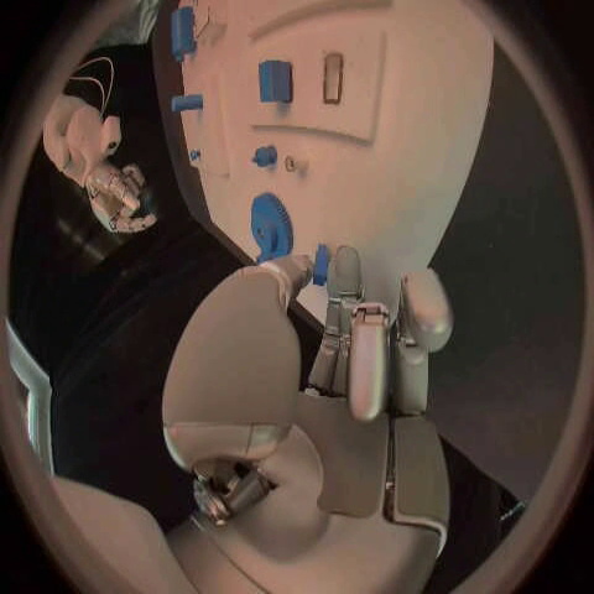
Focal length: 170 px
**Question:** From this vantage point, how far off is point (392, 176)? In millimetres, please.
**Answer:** 72 millimetres

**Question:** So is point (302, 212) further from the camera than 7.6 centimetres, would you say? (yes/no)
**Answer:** Yes

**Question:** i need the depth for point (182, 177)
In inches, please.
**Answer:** 12.7 inches

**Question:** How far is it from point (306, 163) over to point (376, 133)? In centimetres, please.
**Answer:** 5.2 centimetres

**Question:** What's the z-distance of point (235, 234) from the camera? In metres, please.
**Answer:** 0.244 metres

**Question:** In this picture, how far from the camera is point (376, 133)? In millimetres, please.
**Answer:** 65 millimetres

